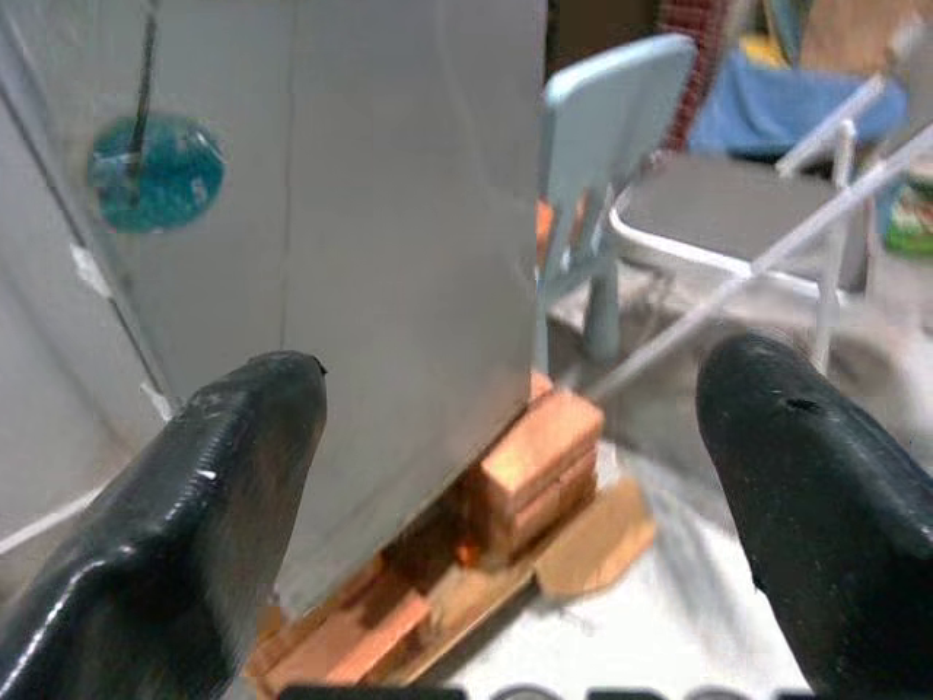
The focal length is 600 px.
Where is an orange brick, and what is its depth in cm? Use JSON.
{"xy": [561, 426], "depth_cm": 87.7}
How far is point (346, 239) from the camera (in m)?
0.48
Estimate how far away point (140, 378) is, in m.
0.43
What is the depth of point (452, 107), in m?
0.52
